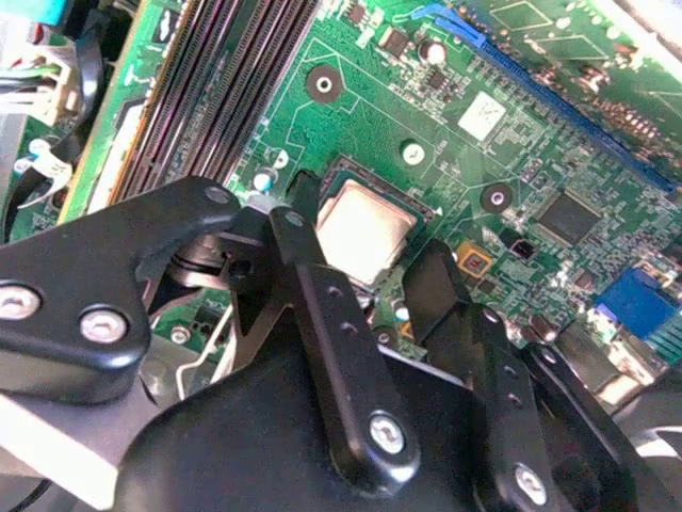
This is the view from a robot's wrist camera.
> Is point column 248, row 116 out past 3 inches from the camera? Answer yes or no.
yes
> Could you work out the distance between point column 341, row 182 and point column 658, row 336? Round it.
approx. 5 inches
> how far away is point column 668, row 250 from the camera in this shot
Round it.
approx. 7 inches
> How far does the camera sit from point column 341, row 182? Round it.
approx. 6 inches
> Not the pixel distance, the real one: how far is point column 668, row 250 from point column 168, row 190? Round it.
approx. 7 inches
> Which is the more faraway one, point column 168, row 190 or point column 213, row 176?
point column 213, row 176
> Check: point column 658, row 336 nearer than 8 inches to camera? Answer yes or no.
yes
